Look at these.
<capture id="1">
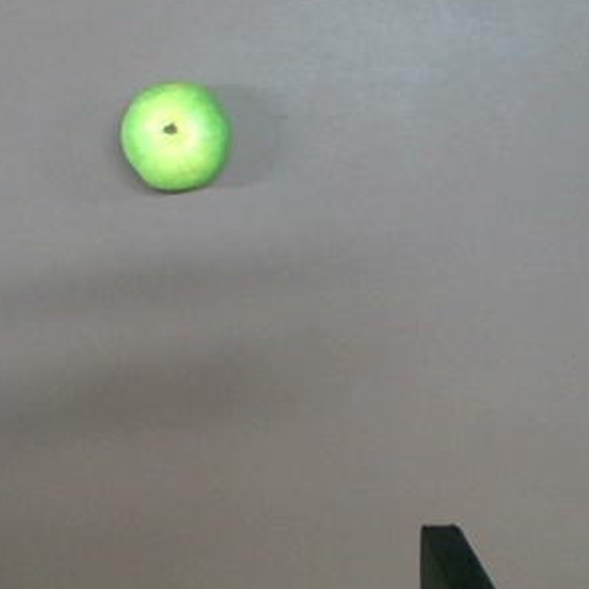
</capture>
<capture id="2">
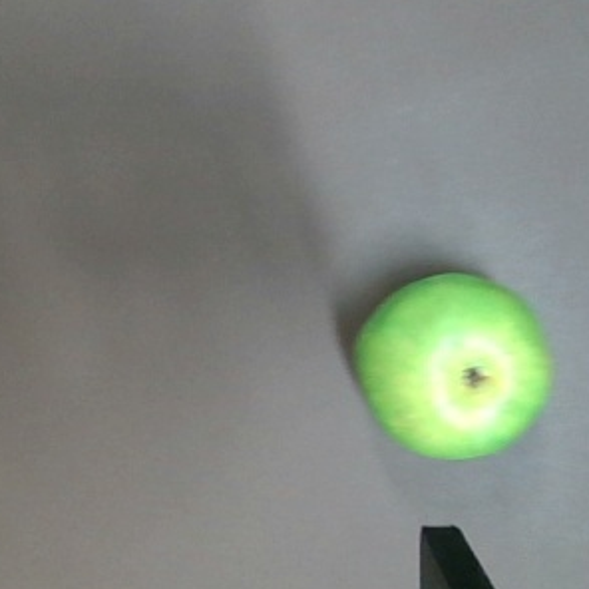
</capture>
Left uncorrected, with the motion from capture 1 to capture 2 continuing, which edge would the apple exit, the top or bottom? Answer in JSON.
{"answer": "bottom"}

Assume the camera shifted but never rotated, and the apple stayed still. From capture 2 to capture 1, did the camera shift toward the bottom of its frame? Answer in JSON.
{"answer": "yes"}

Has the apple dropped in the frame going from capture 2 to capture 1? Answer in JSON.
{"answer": "no"}

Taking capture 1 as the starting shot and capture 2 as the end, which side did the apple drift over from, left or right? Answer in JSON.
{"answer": "left"}

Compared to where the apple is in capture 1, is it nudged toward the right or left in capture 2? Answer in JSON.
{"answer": "right"}

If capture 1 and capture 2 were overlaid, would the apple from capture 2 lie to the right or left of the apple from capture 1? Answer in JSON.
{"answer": "right"}

